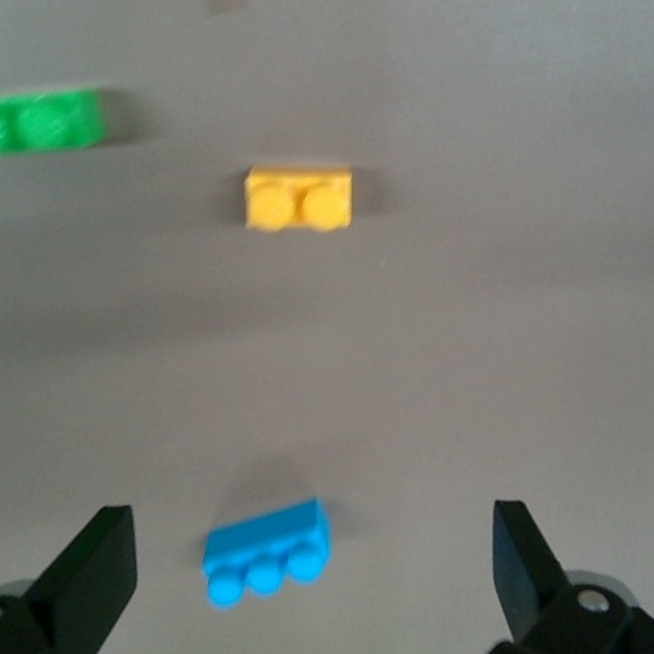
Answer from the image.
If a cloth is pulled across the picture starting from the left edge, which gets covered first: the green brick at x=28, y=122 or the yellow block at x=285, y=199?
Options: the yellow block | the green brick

the green brick

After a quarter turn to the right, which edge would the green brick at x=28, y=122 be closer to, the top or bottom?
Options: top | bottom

top

